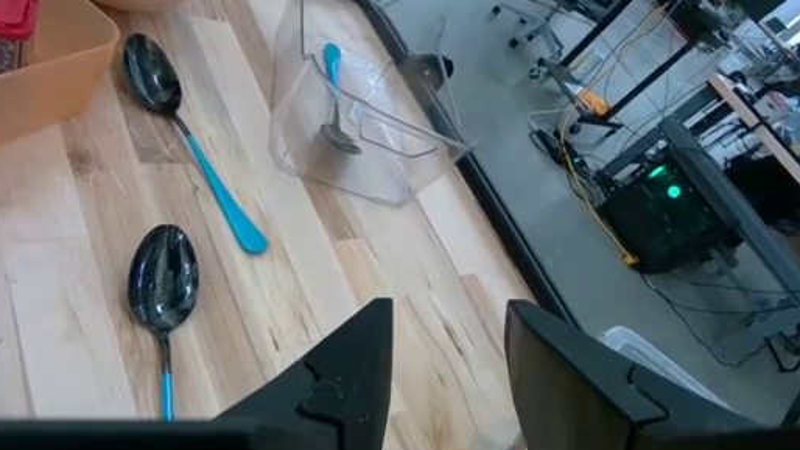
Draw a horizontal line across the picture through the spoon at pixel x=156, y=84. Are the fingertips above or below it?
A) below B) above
A

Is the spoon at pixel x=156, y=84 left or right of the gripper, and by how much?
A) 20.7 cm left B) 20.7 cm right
A

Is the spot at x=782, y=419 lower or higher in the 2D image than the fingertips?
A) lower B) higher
A

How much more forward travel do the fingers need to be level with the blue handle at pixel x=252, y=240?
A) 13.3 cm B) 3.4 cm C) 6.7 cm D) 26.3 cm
D

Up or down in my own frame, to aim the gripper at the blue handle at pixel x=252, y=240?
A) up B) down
B

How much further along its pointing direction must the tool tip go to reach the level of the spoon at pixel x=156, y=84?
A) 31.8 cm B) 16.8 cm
A

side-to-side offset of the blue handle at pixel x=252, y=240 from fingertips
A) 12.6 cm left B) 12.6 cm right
A

